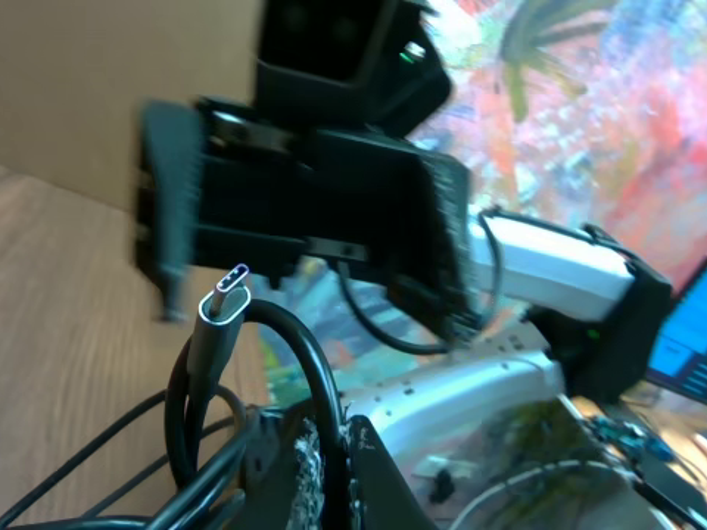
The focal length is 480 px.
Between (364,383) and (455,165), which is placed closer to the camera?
(455,165)

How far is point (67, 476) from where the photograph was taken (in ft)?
1.409

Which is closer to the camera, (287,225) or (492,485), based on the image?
(287,225)

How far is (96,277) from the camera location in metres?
0.663

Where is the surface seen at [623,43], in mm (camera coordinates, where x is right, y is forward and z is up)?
(536, 955, 440)

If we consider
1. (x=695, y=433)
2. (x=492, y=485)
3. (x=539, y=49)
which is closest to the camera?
(x=539, y=49)

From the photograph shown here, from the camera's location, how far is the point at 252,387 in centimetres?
66.4

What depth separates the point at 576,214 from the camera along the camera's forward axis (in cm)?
117.6

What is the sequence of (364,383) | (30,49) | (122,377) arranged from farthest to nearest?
1. (364,383)
2. (30,49)
3. (122,377)

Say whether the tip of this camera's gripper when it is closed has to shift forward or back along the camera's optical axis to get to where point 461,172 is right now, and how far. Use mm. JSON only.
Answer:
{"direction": "forward", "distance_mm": 104}

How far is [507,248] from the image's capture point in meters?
0.335

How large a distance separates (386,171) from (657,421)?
1.812 metres

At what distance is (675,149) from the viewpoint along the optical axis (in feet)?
3.754

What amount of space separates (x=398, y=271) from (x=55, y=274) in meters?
0.578

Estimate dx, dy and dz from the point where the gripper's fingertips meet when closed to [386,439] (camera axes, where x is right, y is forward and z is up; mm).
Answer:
(32, 314, -115)

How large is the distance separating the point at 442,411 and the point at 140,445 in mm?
319

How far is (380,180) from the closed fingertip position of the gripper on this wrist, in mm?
131

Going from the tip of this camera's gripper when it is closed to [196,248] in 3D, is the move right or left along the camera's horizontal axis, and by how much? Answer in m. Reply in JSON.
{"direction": "left", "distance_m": 0.064}

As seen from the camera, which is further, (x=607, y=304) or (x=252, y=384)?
(x=252, y=384)

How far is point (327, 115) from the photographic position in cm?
19.8

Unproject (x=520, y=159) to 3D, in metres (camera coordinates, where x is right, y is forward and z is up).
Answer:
(0.362, 1.046, 0.228)

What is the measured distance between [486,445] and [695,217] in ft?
2.896

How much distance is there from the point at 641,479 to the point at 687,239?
0.660 metres

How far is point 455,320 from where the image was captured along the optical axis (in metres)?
0.161

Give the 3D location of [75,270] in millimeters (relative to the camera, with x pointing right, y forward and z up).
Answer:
(-385, 651, -7)

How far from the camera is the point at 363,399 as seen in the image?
0.447 metres

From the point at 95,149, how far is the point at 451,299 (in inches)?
30.79
